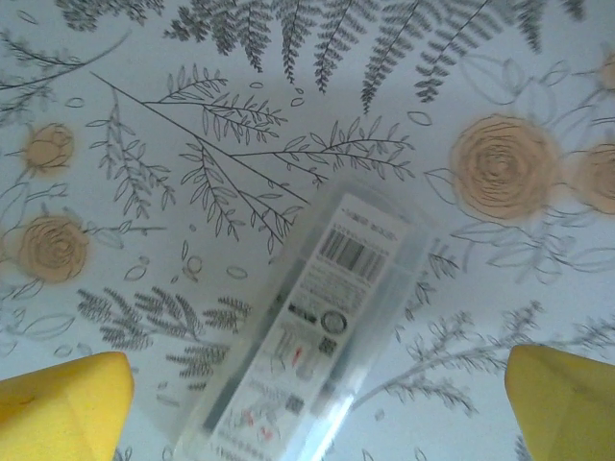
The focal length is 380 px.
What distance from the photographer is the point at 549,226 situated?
13.8 centimetres

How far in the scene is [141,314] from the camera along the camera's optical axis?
0.472ft

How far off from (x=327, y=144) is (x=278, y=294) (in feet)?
0.193

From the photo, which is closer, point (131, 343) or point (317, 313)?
point (317, 313)

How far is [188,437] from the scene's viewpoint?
12.8 cm

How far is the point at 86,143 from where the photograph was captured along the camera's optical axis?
0.145 meters

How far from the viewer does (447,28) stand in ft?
0.458

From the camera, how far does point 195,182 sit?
0.143 m

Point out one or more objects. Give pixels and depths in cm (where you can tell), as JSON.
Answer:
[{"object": "flat clear plastic packet", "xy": [307, 336]}, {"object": "unpacked packet", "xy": [307, 356], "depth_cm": 12.2}]

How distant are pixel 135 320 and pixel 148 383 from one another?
25 mm

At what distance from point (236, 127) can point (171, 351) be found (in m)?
0.090

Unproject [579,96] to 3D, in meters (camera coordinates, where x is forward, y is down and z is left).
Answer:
(0.138, -0.050, -0.100)

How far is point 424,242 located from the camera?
126 millimetres

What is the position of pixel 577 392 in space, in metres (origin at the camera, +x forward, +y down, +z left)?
(0.069, 0.030, -0.050)

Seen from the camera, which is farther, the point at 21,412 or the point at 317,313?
the point at 317,313

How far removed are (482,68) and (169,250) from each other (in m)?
0.137

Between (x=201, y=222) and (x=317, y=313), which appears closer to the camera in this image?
(x=317, y=313)

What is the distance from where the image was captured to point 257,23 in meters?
0.142
